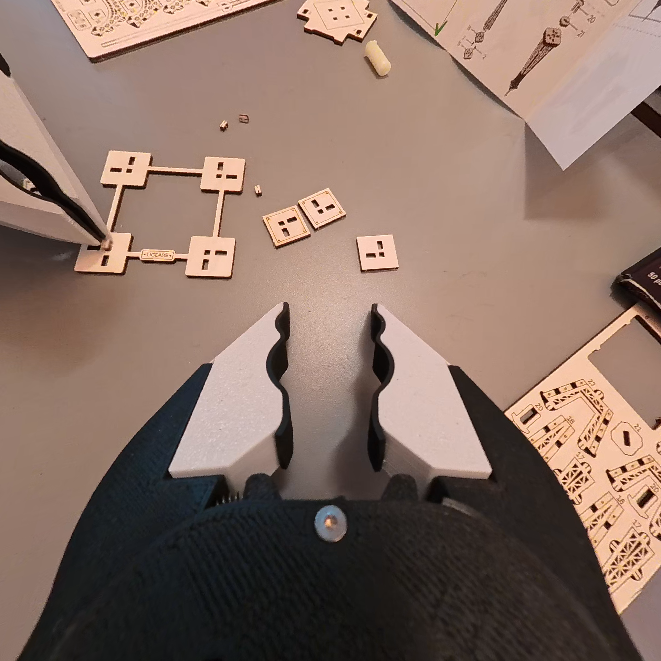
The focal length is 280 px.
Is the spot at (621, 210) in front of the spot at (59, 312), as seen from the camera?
no
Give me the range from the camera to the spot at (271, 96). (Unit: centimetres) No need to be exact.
20
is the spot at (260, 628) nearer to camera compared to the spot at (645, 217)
yes
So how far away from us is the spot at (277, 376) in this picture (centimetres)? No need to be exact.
11
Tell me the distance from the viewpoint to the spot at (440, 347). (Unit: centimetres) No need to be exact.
15
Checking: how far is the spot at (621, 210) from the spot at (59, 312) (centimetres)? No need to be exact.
35
